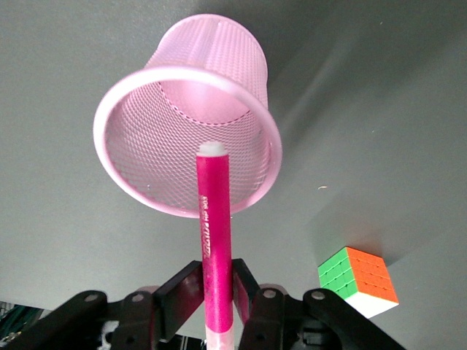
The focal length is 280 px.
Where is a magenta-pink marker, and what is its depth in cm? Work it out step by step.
Position in the image: (217, 233)
Opposite edges: (202, 246), (231, 245)
Apparent span = √((231 - 202)² + (246 - 245)²) = 29 px
Actual span ≈ 1.4 cm
Distance = focal length · actual span / apparent span = 280 · 1.4 / 29 = 13.5 cm
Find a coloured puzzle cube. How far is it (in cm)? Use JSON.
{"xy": [357, 280], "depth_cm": 31.9}
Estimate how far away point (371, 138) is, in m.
0.239
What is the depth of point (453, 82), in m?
0.203
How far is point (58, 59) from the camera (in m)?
0.206
